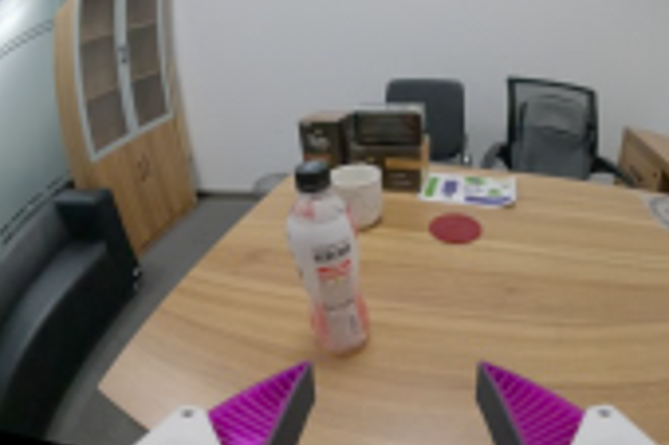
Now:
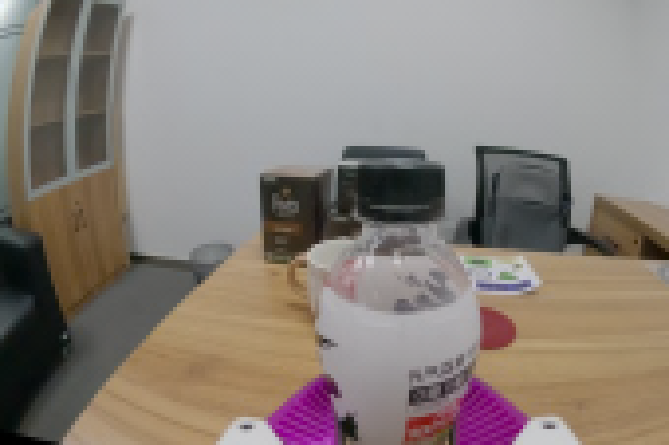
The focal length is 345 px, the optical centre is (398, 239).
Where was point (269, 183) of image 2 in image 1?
[305, 126]
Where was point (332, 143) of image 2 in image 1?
[376, 79]
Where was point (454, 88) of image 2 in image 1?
[489, 23]
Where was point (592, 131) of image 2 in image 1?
[626, 66]
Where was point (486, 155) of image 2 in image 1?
[517, 86]
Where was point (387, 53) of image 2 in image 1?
out of view
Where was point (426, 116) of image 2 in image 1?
[464, 49]
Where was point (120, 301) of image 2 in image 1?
[187, 234]
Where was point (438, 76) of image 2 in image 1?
[473, 13]
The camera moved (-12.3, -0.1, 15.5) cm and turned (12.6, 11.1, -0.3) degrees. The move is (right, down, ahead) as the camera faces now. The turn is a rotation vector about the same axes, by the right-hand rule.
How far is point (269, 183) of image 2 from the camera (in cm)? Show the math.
Match in image 1: (305, 126)
Lens distortion: too large to triangulate
Depth ≈ 50.2 cm
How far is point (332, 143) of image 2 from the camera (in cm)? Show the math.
Match in image 1: (376, 79)
Lens distortion: too large to triangulate
Depth ≈ 170.3 cm
